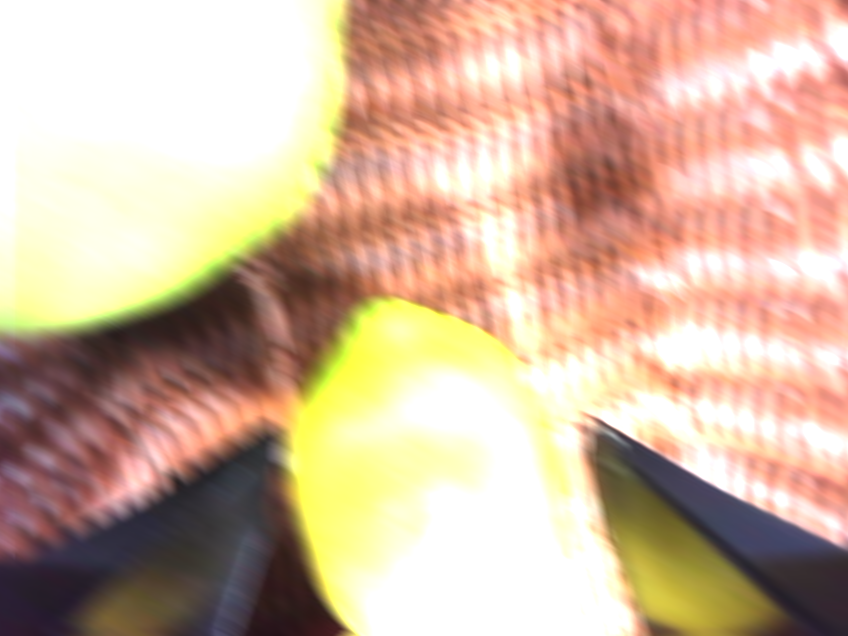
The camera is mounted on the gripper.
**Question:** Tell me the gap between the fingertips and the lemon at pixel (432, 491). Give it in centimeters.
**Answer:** 2.4

